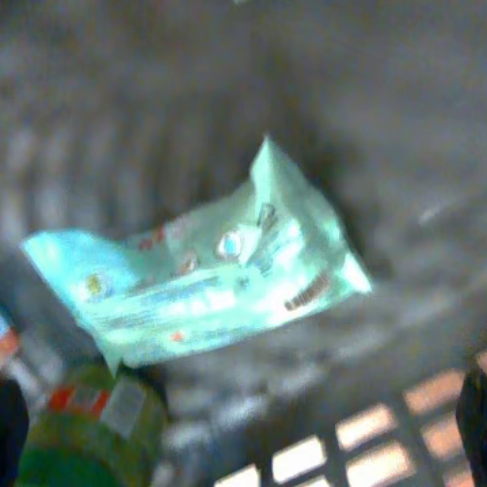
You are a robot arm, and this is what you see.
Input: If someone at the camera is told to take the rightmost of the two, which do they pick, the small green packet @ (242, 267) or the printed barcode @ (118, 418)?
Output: the small green packet
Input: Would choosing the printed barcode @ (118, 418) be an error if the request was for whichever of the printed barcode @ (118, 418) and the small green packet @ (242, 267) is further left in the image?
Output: no
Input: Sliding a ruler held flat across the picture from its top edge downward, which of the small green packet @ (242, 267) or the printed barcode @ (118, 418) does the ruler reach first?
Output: the small green packet
